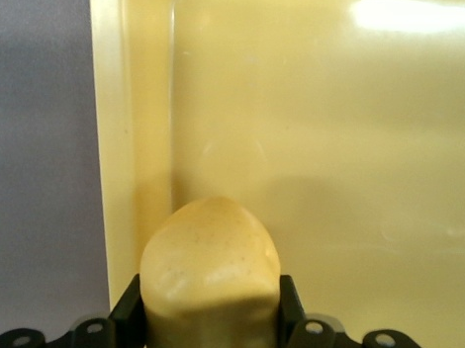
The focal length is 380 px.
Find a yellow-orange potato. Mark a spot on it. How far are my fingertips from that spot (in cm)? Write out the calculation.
Where the fingertips would meet: at (213, 311), depth: about 16.4 cm
Yellow-orange potato: at (208, 266), depth: about 12.6 cm
Forward = object depth - fingertip depth = 12.6 - 16.4 = -3.8 cm
Right of the fingertips: about 0.1 cm
Down from the fingertips: about -2.9 cm
Distance = sqrt(forward^2 + right^2 + down^2) = sqrt((-3.8)^2 + 0.1^2 + (-2.9)^2) = 4.8 cm
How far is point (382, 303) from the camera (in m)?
0.211
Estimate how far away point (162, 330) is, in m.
0.129
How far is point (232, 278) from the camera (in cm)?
12.6
